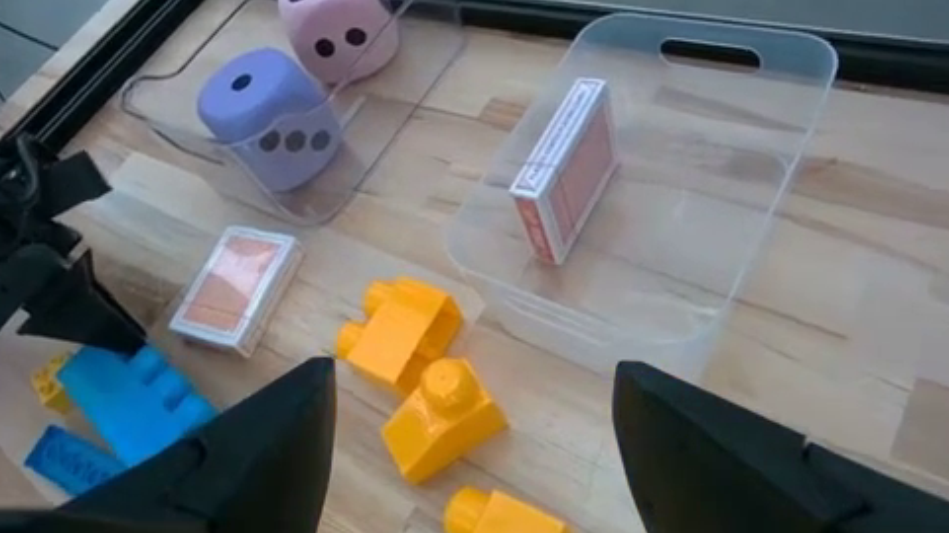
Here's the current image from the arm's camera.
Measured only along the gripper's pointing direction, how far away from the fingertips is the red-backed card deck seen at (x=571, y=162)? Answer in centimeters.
Approximately 27.0 centimeters.

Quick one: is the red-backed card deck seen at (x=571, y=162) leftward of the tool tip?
No.

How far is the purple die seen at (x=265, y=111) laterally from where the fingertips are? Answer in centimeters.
Left 12.0 centimeters.

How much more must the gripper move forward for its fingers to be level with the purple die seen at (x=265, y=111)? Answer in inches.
Approximately 14.6 inches.

